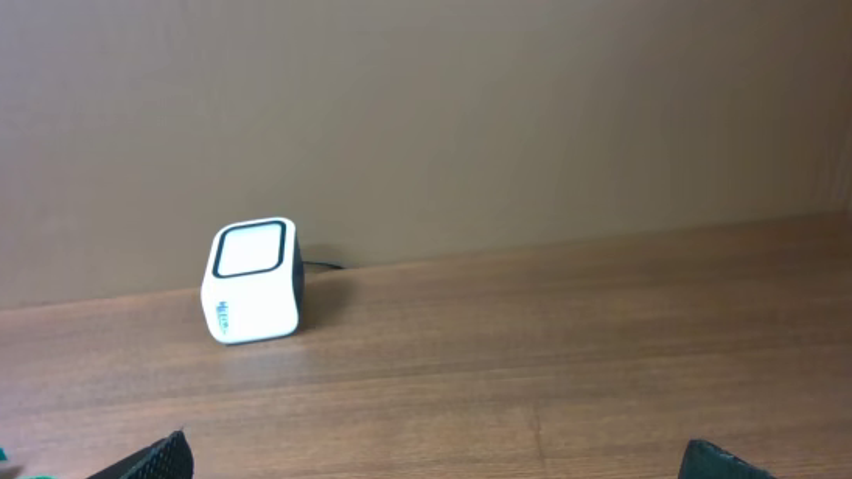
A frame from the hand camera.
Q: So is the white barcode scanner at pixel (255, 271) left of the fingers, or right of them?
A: left
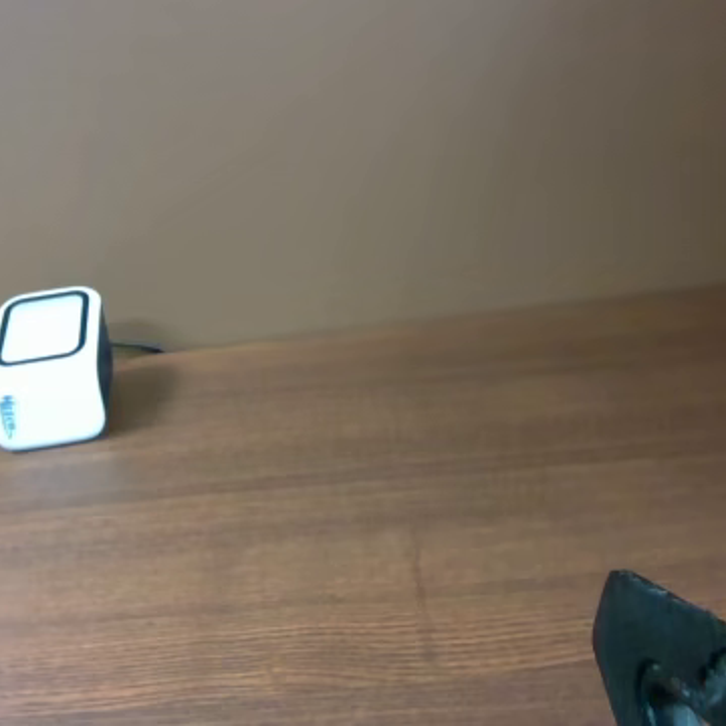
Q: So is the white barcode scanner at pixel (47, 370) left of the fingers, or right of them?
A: left
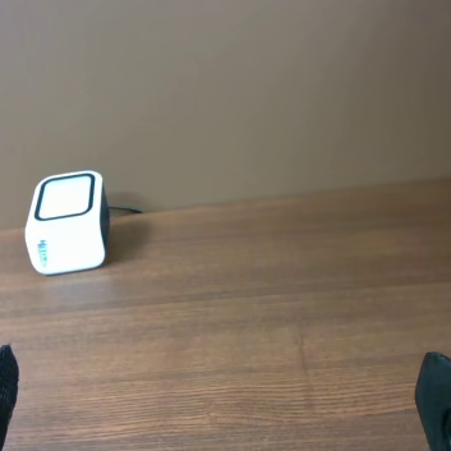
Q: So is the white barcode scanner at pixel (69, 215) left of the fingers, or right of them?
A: left
